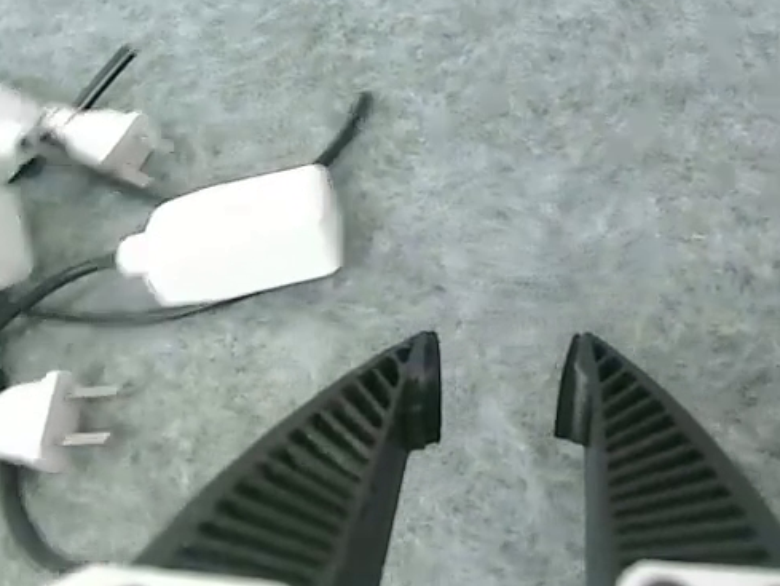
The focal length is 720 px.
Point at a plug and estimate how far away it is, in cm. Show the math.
Position in the image: (27, 425)
Endpoints: (30, 468), (49, 373)
Size in the image = √((49 − 30)² + (468 − 373)²) = 97 px
Physical size ≈ 2.6 cm
Depth = focal length × physical size ÷ size in the image = 720 × 2.6 ÷ 97 = 19.3 cm
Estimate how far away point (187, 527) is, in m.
0.08
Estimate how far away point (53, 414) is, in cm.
18.7
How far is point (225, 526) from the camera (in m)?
0.08
